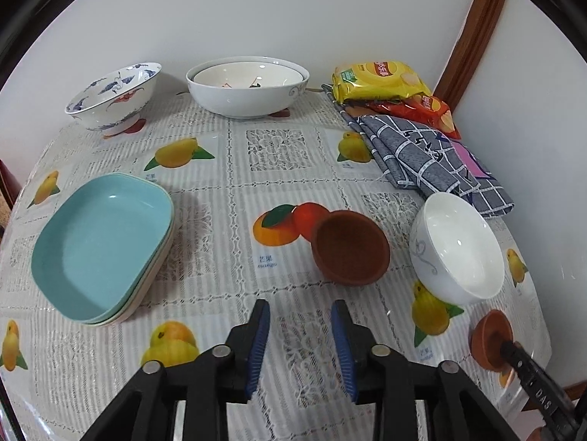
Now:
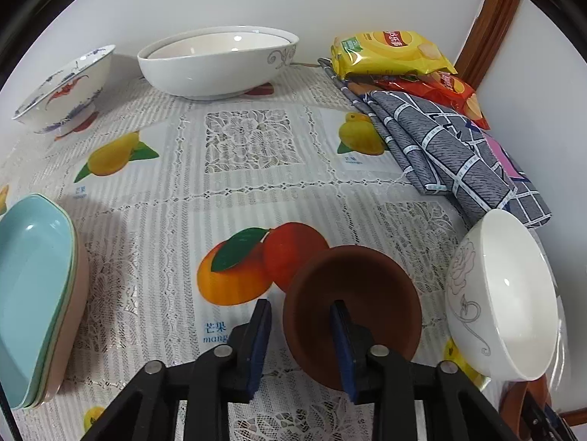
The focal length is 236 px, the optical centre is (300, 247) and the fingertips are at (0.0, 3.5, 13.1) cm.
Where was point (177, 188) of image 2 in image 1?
[232, 179]
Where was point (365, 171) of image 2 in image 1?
[356, 173]
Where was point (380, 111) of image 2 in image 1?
[368, 131]
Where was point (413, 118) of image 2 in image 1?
[389, 135]
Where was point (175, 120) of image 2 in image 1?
[223, 133]
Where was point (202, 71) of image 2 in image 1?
[240, 97]
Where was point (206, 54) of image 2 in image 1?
[245, 87]
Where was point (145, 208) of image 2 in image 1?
[210, 190]
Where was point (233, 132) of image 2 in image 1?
[266, 145]
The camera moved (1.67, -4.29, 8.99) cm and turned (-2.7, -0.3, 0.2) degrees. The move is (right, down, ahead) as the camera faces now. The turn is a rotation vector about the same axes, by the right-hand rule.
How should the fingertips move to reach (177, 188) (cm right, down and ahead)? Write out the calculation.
Match in image 1: (232, 179)
Lens distortion: too large to triangulate
Estimated depth ≈ 15.2 cm
Right of the camera ≈ -8.9 cm
Down from the camera ≈ -4.3 cm
From the fingertips = (right, down, depth) - fingertips = (-8.9, -4.3, 15.2) - (0.0, 3.5, 13.1) = (-8.9, -7.8, 2.1) cm
Would the fingertips close on that exact spot? no
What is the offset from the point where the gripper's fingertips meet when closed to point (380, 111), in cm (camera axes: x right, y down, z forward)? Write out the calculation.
Match in image 1: (368, 131)
Lens distortion: too large to triangulate
Estimated depth ≈ 20.7 cm
Right of the camera ≈ 8.4 cm
Down from the camera ≈ -14.2 cm
From the fingertips = (right, down, depth) - fingertips = (8.4, -14.2, 20.7) - (0.0, 3.5, 13.1) = (8.4, -17.7, 7.6) cm
Would the fingertips close on that exact spot? no
